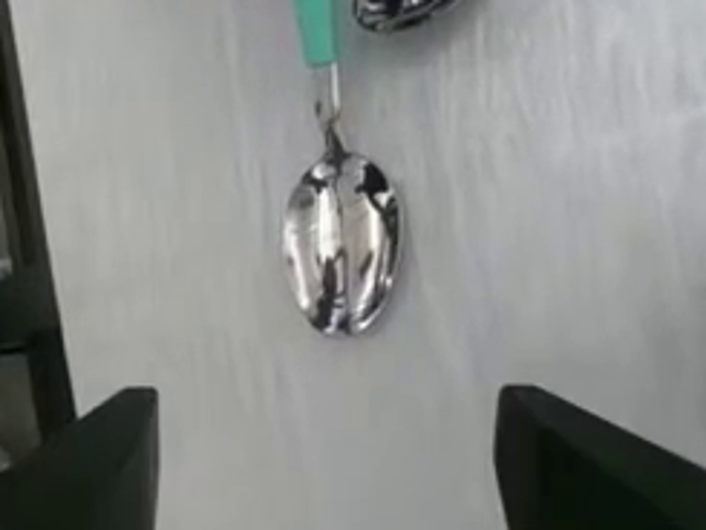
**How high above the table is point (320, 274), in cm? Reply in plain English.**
It's 1.5cm up.

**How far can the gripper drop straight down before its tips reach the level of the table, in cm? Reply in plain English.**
The tips are 18.3cm up.

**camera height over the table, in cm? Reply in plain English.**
It's 28.6cm up.

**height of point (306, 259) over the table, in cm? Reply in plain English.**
It's 1.5cm up.

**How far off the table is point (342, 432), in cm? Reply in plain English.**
Its height is 0.0cm.

